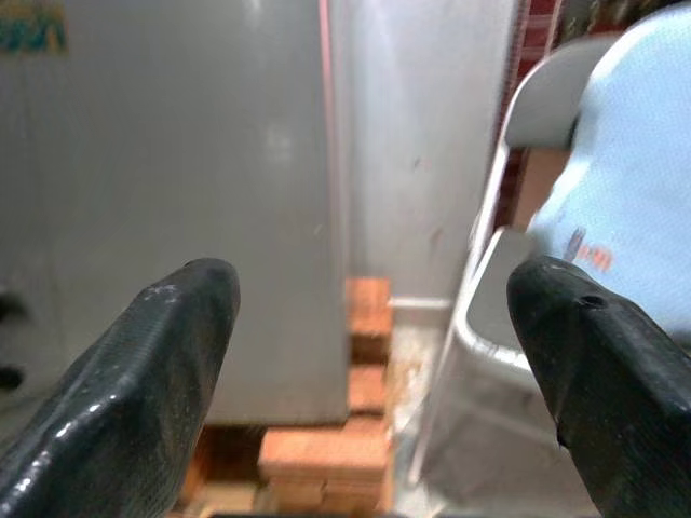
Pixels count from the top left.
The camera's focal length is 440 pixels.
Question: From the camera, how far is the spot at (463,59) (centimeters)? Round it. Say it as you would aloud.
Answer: eighty-three centimetres

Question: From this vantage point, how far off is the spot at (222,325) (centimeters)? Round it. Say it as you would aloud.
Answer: nine centimetres

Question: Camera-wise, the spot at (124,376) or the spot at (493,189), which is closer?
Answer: the spot at (124,376)

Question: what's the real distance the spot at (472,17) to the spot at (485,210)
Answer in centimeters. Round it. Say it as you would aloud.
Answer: thirty-five centimetres

